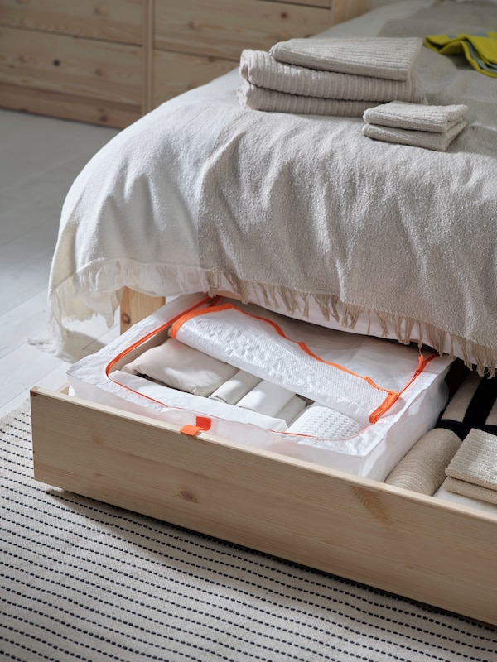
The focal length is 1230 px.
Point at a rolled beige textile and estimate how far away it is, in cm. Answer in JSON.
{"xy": [426, 462], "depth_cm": 196.6}
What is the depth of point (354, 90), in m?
2.31
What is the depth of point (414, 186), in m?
2.08
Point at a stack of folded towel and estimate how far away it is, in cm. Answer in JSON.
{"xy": [331, 75], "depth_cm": 230.7}
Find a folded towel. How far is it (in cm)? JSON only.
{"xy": [324, 81], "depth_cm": 229.6}
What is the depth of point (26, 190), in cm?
331.9
